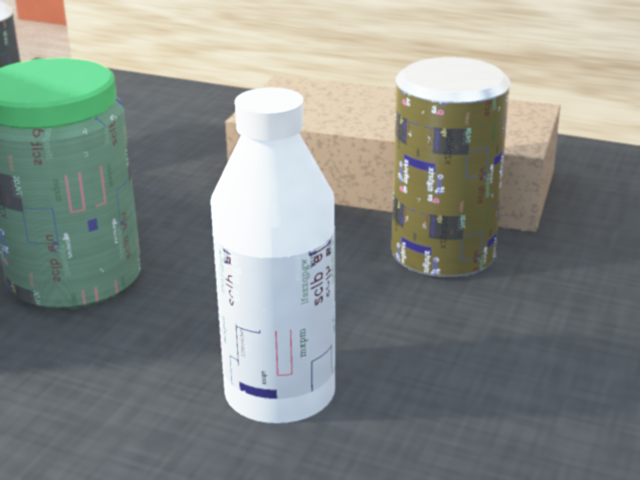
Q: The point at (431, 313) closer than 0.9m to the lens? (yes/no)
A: Yes.
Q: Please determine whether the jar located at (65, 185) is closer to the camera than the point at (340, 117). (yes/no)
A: Yes.
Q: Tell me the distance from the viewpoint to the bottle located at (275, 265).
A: Around 0.462m.
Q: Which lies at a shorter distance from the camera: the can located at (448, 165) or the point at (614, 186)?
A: The can located at (448, 165).
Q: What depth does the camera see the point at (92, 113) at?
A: Around 0.551m.
